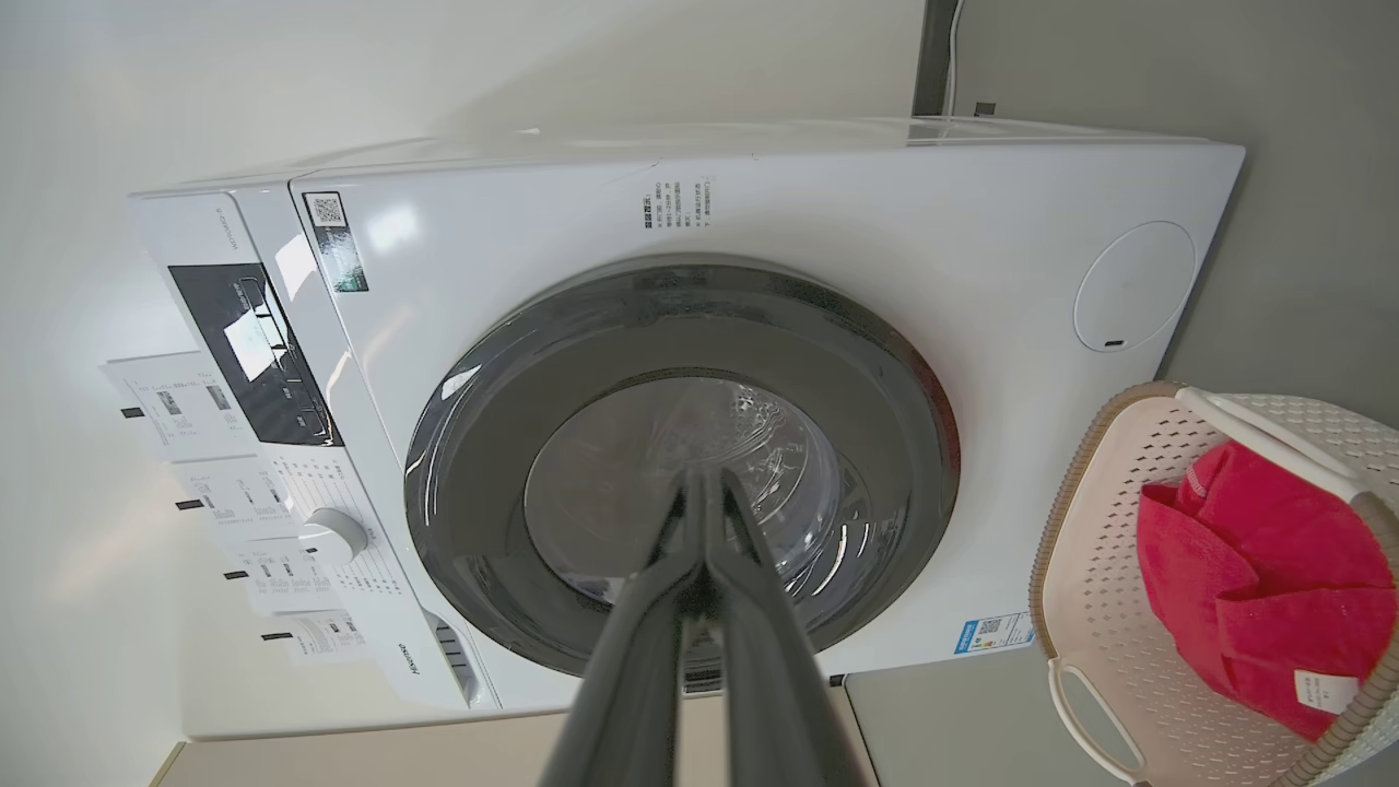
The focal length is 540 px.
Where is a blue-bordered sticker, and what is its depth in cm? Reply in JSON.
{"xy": [992, 632], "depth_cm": 66.3}
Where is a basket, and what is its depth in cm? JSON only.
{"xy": [1202, 741], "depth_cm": 38.3}
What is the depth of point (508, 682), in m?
0.64
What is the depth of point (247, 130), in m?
0.64
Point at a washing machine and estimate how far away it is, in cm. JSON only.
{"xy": [843, 307], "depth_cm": 36.8}
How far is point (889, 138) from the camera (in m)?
0.41
